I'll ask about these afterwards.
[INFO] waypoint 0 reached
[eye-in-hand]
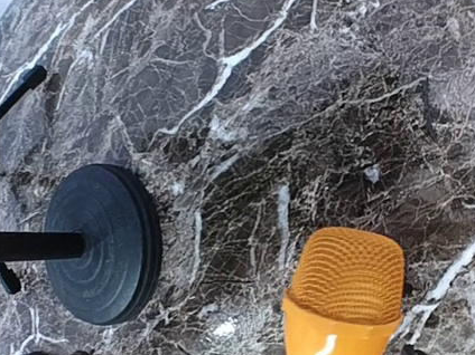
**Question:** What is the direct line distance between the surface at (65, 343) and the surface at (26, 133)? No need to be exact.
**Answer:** 7 inches

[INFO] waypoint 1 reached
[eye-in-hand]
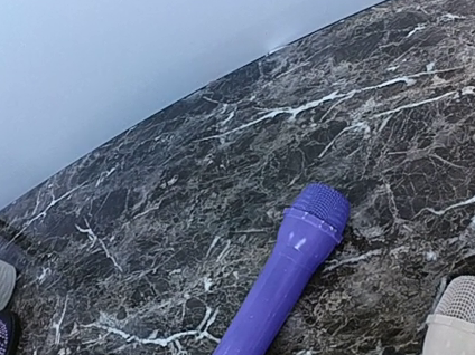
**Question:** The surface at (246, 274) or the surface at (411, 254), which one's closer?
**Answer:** the surface at (411, 254)

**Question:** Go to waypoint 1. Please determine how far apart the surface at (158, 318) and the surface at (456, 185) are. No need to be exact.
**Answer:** 12 inches

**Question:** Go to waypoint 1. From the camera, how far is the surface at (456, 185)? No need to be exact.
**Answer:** 10 inches

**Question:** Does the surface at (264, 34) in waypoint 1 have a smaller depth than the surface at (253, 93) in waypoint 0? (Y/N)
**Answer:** N

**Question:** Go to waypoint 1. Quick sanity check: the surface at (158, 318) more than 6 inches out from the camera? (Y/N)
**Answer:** Y

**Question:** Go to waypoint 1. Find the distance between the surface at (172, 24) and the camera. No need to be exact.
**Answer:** 21 inches

